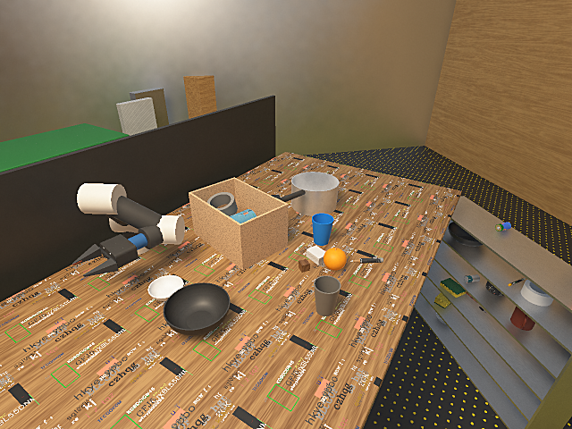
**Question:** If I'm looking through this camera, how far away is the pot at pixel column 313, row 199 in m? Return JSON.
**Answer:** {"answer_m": 1.37}

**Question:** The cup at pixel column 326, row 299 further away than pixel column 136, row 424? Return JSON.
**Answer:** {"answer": true}

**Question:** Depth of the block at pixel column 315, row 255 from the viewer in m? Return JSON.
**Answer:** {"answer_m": 1.13}

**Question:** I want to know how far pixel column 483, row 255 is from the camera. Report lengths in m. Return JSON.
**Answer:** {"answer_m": 1.64}

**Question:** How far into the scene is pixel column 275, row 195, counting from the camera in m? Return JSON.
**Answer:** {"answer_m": 1.56}

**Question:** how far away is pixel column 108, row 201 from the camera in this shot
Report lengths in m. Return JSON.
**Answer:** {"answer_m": 0.95}

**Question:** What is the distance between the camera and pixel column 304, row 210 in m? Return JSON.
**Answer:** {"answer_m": 1.41}

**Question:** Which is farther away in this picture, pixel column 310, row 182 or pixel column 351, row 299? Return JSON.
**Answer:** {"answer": "pixel column 310, row 182"}

